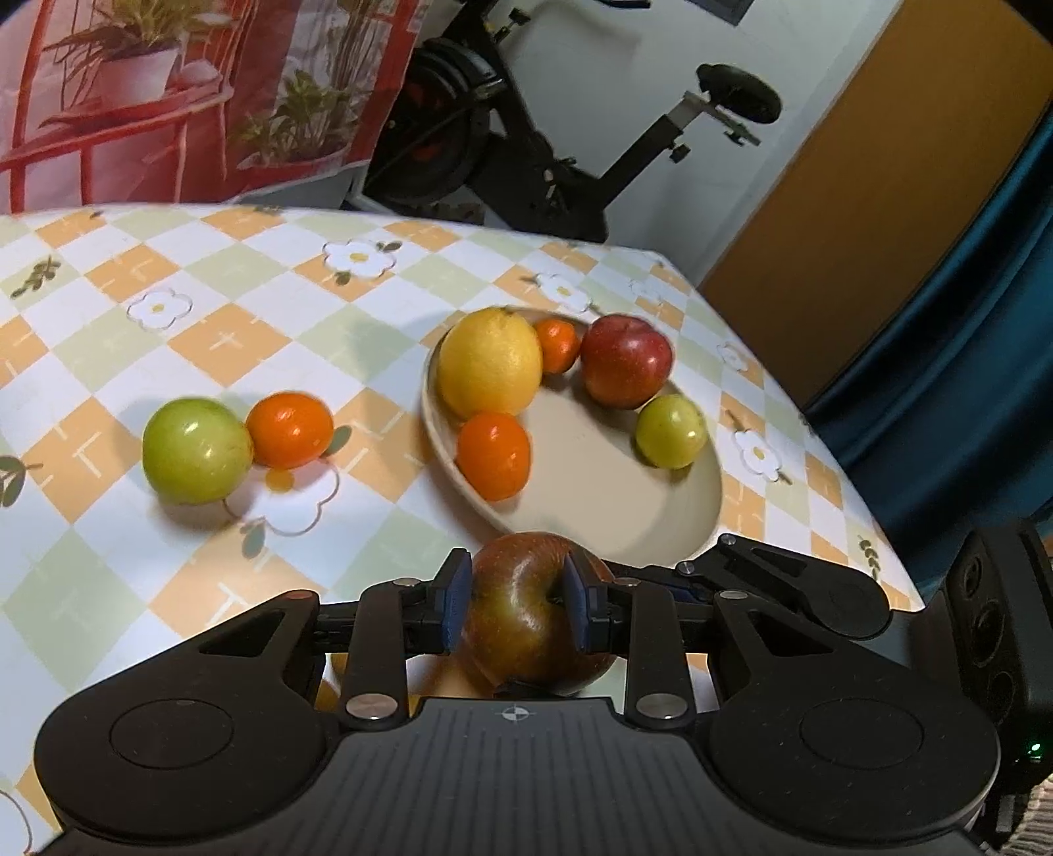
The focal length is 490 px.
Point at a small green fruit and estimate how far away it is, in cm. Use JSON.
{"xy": [672, 432], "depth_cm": 28.7}
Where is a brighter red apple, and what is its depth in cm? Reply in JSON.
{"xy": [626, 359], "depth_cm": 28.3}
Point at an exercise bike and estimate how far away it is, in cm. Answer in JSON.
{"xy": [527, 132], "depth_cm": 101.2}
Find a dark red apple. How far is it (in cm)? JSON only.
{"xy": [527, 619], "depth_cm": 14.2}
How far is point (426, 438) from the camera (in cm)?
25.8
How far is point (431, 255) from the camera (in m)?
0.375
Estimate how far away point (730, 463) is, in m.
0.356
